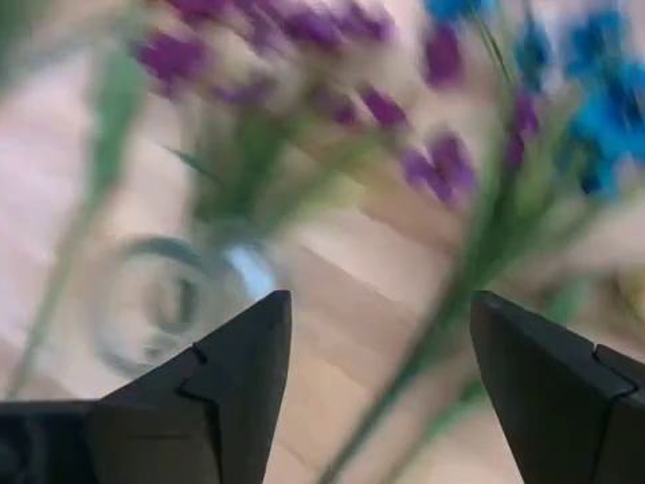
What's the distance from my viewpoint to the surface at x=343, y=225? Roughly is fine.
0.23 meters
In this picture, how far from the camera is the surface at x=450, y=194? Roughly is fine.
0.22 meters
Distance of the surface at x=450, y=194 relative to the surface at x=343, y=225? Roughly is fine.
0.06 meters
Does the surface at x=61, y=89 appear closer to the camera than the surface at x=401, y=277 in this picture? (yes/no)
no
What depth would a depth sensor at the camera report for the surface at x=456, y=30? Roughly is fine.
0.23 meters
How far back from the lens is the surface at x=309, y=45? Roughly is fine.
0.25 meters
